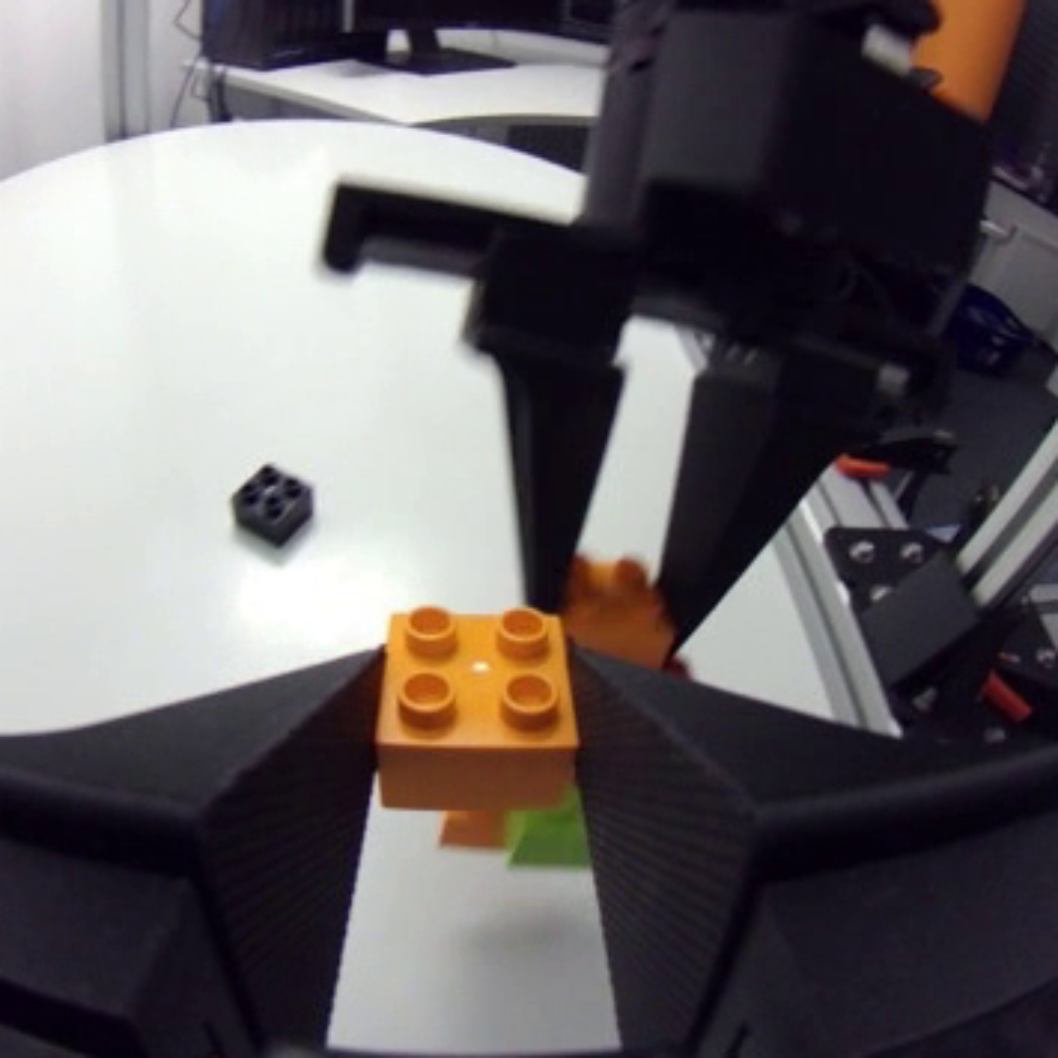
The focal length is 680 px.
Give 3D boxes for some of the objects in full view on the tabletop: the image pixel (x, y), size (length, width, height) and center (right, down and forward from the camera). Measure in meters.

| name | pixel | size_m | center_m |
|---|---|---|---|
| black toy brick | [272, 505] | [0.032, 0.031, 0.023] | [-0.127, -0.008, 0.323] |

